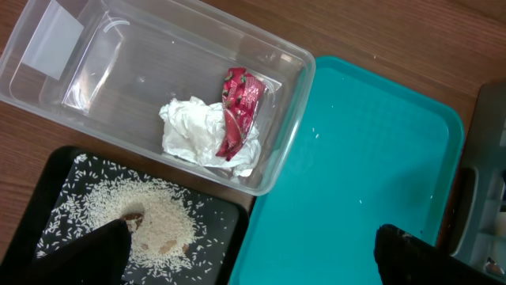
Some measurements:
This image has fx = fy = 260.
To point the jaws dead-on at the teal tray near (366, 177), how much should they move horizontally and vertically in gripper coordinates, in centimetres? 18.4 centimetres right, then 16.2 centimetres down
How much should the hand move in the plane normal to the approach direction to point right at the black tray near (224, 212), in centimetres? 4.4 centimetres left, then 18.9 centimetres down
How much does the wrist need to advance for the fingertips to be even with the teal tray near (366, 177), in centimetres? Roughly 28.1 centimetres
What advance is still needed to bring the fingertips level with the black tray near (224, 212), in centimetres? Roughly 22.8 centimetres
